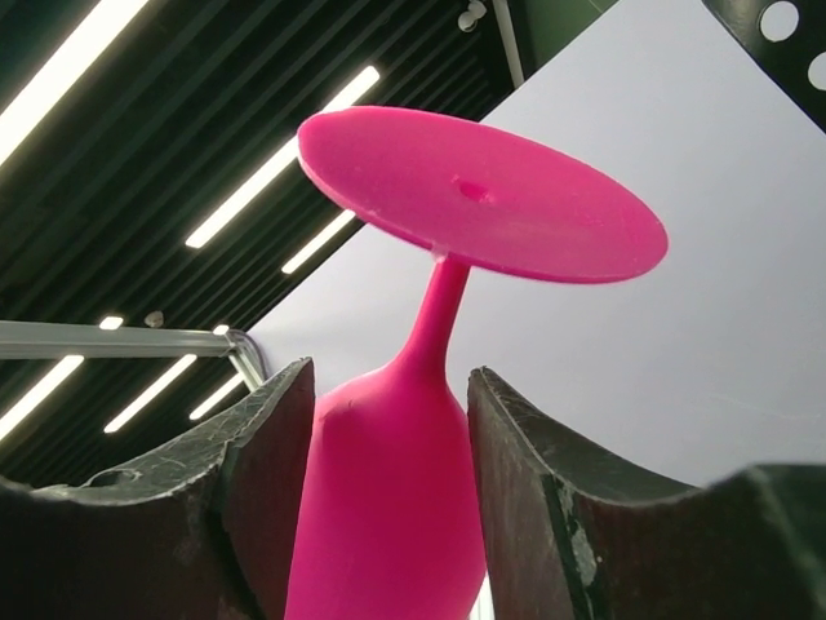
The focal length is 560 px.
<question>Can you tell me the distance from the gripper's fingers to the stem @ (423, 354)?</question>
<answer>Around 16 mm to the stem @ (423, 354).</answer>
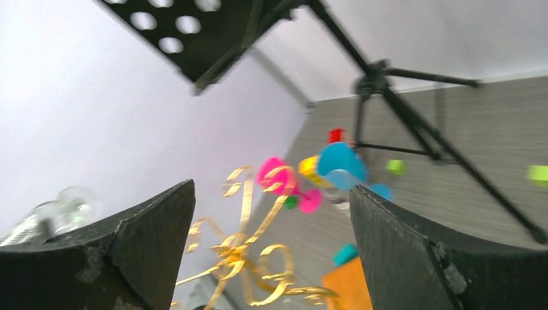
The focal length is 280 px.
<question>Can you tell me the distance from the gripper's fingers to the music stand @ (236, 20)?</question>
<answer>Around 272 mm to the music stand @ (236, 20).</answer>
